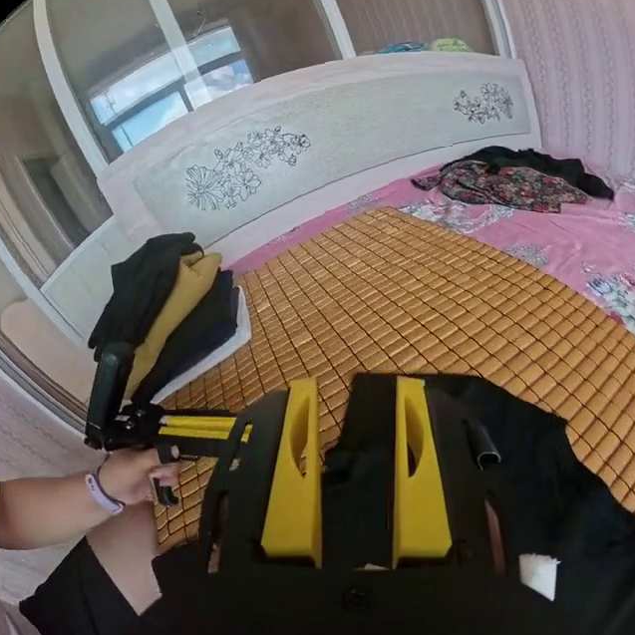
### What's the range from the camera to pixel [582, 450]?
20.0 cm.

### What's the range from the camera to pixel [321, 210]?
100.5 cm.

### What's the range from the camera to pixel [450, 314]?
43.5 cm.

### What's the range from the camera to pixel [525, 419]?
25.4 cm.

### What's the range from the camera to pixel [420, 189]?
94.5 cm.

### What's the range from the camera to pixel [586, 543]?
12.5 cm.

